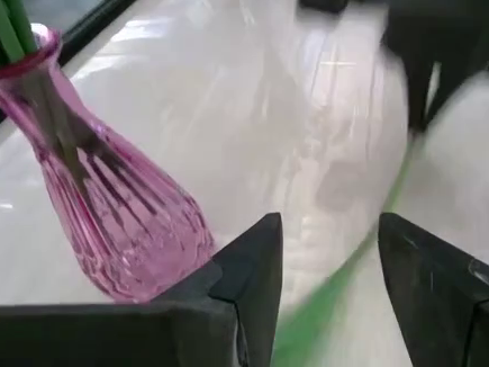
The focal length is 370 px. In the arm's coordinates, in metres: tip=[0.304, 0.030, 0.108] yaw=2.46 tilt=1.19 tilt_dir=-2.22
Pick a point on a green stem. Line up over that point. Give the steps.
Green stem: pixel (367, 248)
Spot straight below the gripper: (333, 363)
Gap right in the picture ~ 0.024 m
Gap up in the picture ~ 0.062 m
Picture right, in the arm's axes = (cos(yaw), sin(yaw)) = (cos(2.46), sin(2.46)) = (-0.777, 0.630)
Picture up, in the arm's axes = (-sin(yaw), cos(yaw)) = (-0.630, -0.777)
Move = gap right * picture right + gap up * picture up = 0.024 * (-0.777, 0.630) + 0.062 * (-0.630, -0.777) = (-0.058, -0.033) m
Target = tip + move = (0.304, 0.030) + (-0.058, -0.033) = (0.246, -0.003) m
Distance to move = sqrt((-0.058)**2 + (-0.033)**2) = 0.067 m
Lined up before moving (within 0.02 m)? 0.067 >= 0.02, so no
